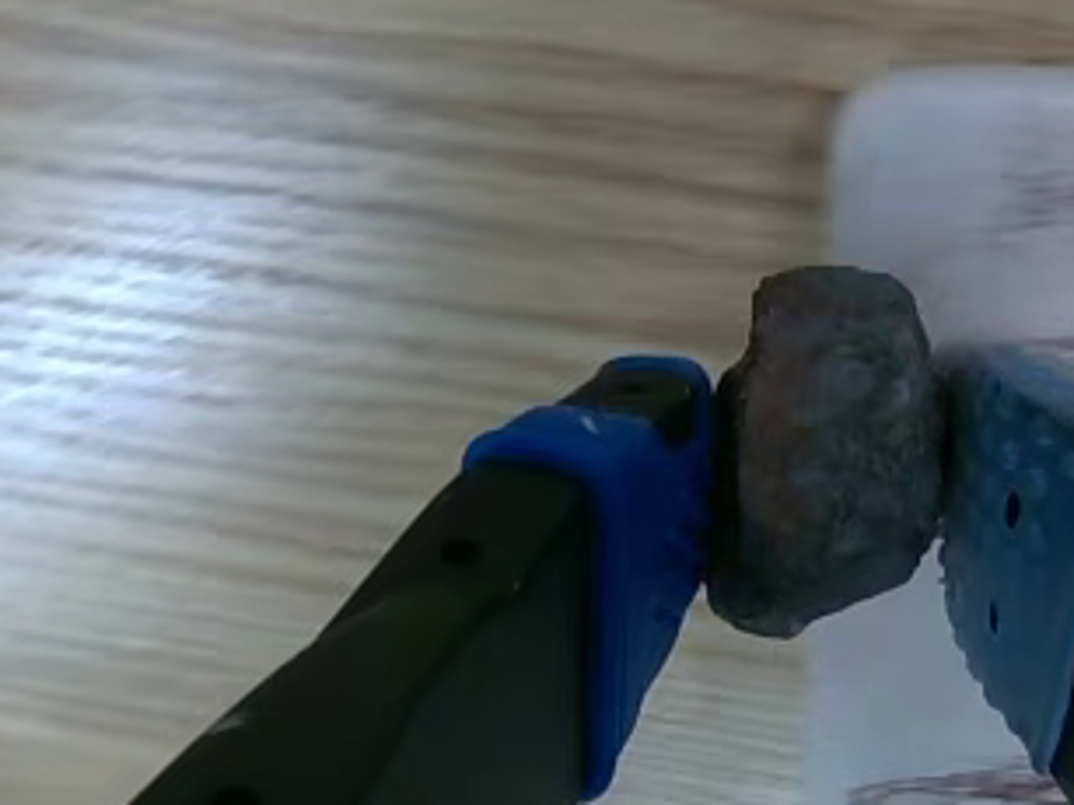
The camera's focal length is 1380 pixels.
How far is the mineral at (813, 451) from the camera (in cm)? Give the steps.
True size ≈ 2.0 cm
Endpoints: (722, 446), (942, 459)
Size in the image = √((942 - 722)² + (459 - 446)²) = 220 px
Depth = focal length × true size / size in the image = 1380 × 2.0 / 220 = 12.5 cm
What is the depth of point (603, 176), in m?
0.127
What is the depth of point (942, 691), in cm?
13.0
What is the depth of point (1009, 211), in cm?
10.9
